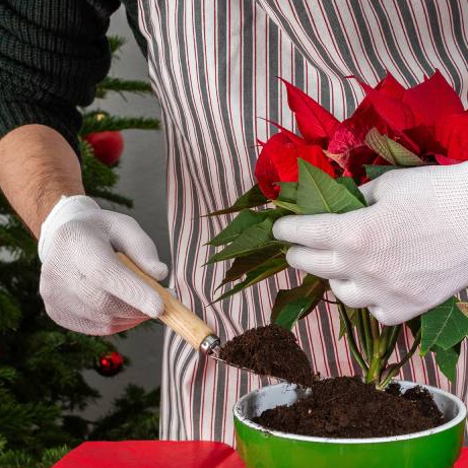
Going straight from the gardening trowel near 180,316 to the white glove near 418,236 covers 0.7 ft.
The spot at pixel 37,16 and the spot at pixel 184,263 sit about 1.0 ft from each other.
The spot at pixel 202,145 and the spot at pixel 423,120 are 1.7 ft apart.
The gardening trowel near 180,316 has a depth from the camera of 3.7 ft.
